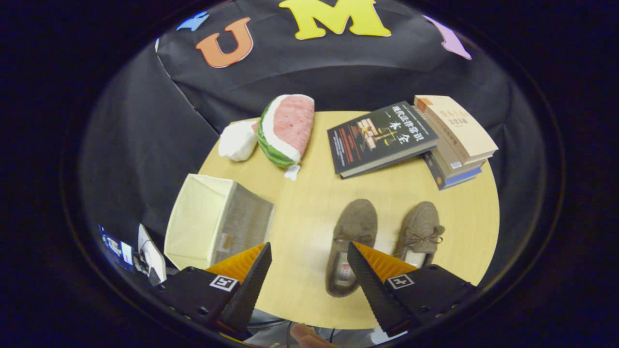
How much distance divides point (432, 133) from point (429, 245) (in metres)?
0.274

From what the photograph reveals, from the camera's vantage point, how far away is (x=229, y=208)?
9.75 inches

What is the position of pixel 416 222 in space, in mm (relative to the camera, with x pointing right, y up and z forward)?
(197, -101, 241)

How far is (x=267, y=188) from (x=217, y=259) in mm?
274

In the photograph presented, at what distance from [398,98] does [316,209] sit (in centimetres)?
59.9

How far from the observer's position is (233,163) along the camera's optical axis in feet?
1.756

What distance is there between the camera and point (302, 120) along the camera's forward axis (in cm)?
42.8

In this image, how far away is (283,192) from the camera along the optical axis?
0.419 metres

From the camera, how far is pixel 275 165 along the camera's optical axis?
0.480 m

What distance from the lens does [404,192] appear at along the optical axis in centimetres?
33.9

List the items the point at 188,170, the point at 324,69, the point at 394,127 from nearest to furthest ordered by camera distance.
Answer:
1. the point at 394,127
2. the point at 324,69
3. the point at 188,170

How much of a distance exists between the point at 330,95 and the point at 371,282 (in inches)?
27.67

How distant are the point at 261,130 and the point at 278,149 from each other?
0.288 feet

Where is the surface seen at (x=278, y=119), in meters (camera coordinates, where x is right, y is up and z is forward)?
(-0.098, 0.182, 0.395)

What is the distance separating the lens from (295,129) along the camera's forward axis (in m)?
0.398

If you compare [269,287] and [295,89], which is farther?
[295,89]

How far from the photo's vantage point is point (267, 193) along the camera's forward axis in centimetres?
42.8

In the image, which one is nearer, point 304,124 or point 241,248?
point 241,248

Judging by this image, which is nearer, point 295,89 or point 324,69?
point 324,69

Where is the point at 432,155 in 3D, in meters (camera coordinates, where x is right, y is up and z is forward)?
(0.309, 0.063, 0.318)

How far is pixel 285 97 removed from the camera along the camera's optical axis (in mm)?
442

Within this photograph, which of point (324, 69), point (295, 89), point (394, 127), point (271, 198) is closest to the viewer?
point (394, 127)

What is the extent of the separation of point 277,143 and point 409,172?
358 mm
